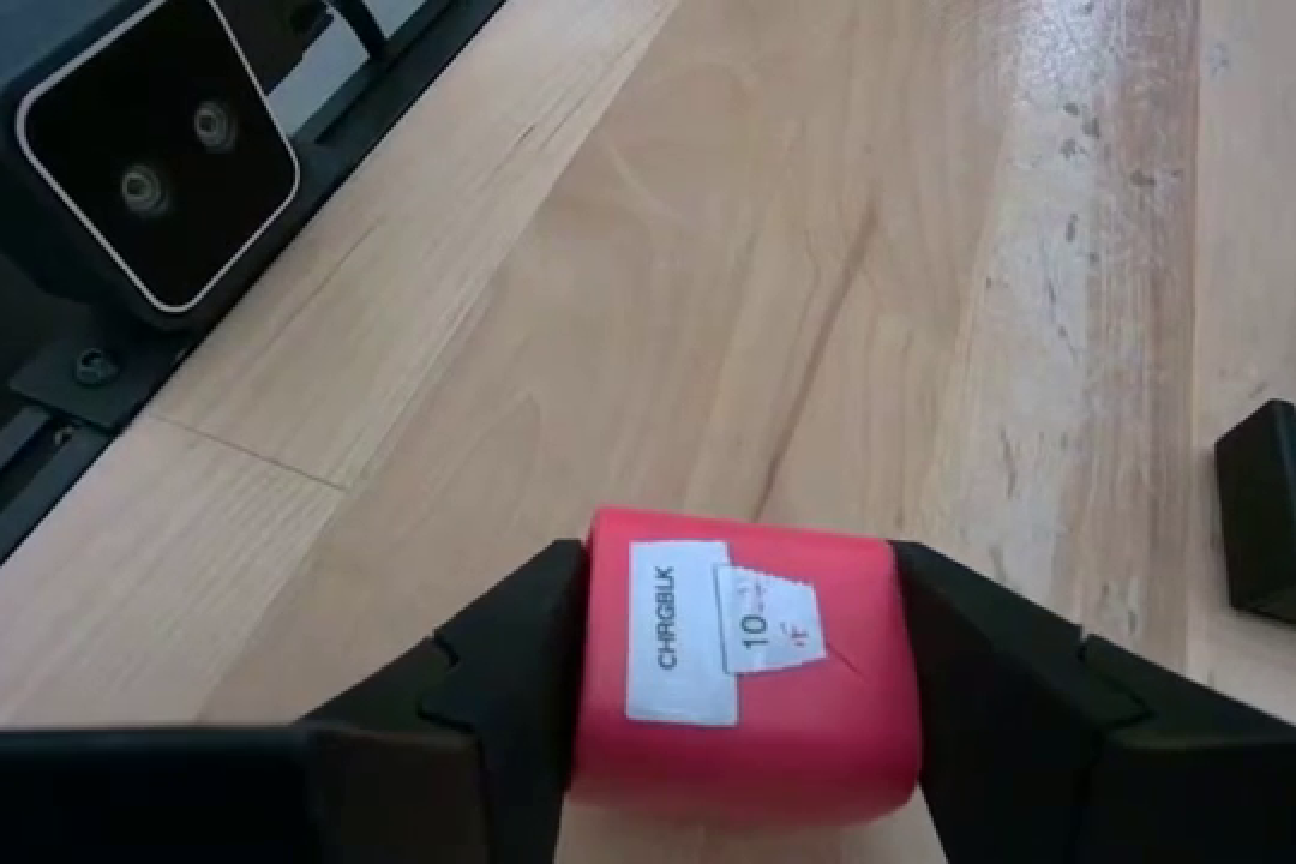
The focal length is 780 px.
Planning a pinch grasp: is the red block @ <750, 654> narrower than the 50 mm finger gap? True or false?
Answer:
true
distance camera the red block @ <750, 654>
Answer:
84 mm
